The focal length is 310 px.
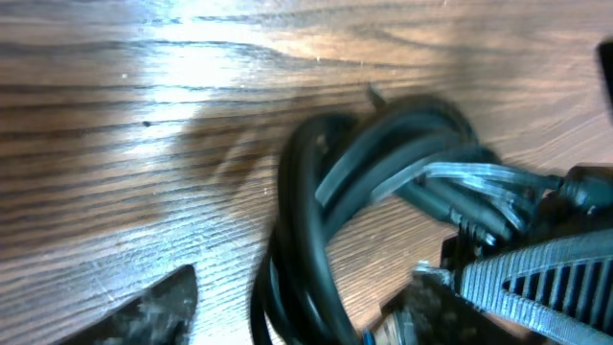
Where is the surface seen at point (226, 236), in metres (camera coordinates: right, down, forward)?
(-0.033, 0.026, 0.127)

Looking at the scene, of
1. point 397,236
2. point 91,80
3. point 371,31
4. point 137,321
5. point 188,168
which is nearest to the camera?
point 137,321

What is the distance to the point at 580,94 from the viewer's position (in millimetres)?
288

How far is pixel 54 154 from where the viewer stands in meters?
0.089

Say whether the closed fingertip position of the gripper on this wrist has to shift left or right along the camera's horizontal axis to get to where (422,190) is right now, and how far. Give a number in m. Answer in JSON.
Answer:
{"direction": "right", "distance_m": 0.048}

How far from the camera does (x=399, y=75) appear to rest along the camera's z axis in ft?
0.510

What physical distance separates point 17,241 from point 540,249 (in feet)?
0.555

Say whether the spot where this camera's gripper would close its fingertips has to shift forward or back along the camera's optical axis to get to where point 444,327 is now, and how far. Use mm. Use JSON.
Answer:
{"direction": "back", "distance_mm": 23}

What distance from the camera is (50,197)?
0.301 ft

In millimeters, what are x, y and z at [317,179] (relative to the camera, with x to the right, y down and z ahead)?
(4, 2, 118)

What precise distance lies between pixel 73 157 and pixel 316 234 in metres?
0.078

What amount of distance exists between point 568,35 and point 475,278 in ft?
0.788

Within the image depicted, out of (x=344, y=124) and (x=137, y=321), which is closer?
(x=137, y=321)

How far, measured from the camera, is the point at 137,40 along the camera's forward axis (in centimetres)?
9.3

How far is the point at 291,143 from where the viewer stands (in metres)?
0.129

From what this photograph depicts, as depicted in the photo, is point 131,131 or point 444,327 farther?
point 131,131

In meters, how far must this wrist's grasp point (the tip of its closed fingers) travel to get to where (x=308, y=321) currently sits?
0.019

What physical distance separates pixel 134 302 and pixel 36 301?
5.7cm

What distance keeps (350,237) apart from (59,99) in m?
0.135

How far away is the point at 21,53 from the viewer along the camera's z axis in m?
0.080

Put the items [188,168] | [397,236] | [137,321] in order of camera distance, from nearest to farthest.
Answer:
1. [137,321]
2. [188,168]
3. [397,236]

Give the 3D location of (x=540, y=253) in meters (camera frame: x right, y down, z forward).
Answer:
(0.083, 0.029, 0.110)

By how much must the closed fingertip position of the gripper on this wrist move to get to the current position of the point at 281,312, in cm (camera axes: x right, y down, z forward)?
(-0.8, 1.6, 1.6)

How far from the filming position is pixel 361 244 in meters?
0.175

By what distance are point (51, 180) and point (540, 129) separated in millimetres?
326

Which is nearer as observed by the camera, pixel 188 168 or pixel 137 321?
pixel 137 321

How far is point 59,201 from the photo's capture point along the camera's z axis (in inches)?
3.67
